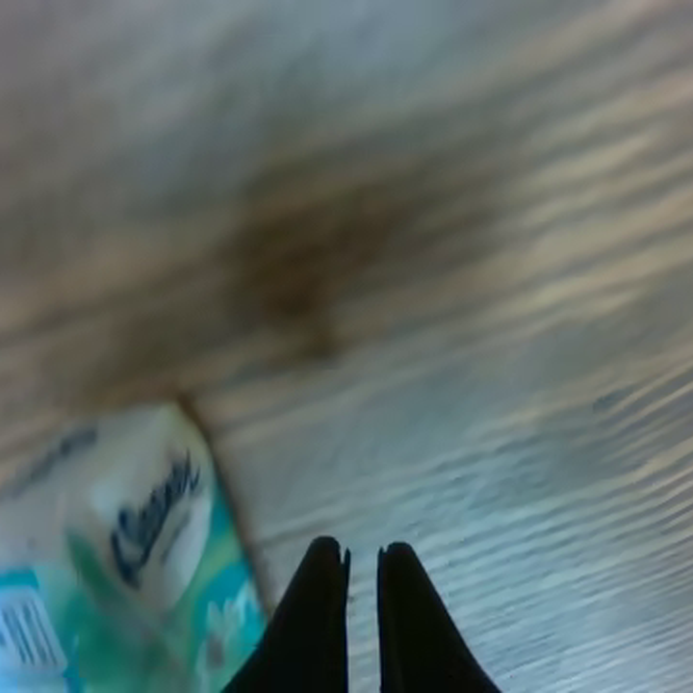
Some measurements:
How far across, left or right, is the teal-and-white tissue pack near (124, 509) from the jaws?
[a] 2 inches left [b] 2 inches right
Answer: a
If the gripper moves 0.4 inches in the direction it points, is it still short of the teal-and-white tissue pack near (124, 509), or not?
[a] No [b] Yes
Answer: b
